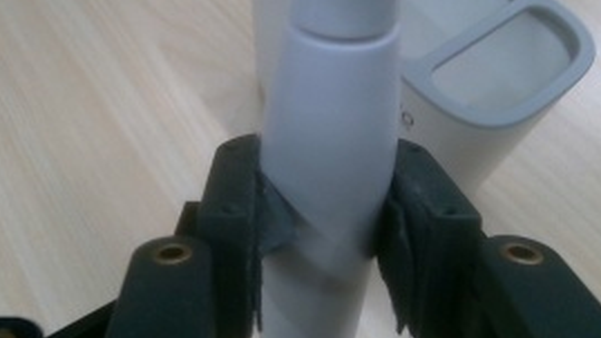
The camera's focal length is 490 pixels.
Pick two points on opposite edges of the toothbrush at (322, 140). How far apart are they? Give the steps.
Real size ~ 2.4 cm
Edge pixels: (262, 137), (395, 144)
Size in the image = sqrt((395 - 262)**2 + (144 - 137)**2) = 133 px
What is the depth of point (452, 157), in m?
0.182
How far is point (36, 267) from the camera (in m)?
0.247
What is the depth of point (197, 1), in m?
0.346
